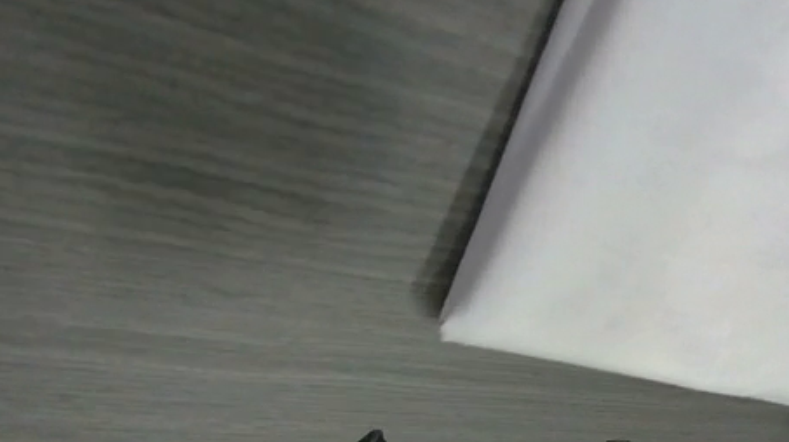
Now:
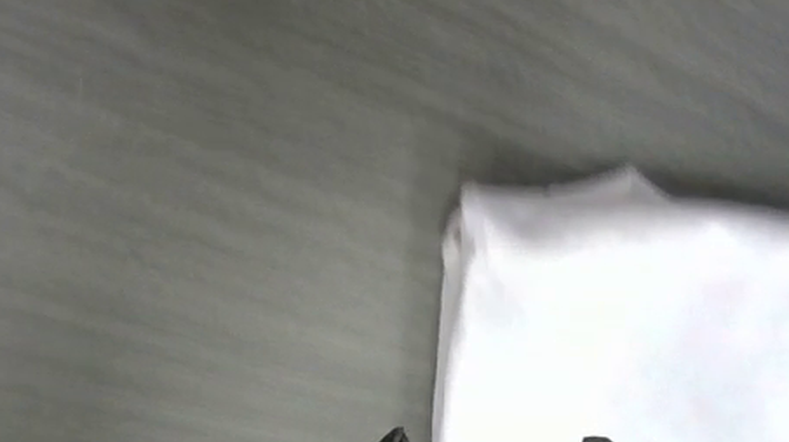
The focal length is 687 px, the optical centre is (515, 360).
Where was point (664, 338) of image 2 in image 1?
out of view
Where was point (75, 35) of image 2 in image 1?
out of view
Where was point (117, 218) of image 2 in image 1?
out of view
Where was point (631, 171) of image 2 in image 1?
out of view
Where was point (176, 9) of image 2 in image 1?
out of view
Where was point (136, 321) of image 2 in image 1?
out of view
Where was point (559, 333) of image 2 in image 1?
out of view
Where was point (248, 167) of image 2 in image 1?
out of view
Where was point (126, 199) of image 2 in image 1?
out of view
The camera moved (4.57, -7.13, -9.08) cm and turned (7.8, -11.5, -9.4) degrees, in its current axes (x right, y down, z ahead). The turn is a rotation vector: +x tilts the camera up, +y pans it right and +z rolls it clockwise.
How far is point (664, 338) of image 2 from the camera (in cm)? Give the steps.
In image 1: out of view, so can't triangulate
Depth ≈ 27.0 cm
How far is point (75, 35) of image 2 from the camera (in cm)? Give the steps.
In image 1: out of view, so can't triangulate
Depth ≈ 19.1 cm
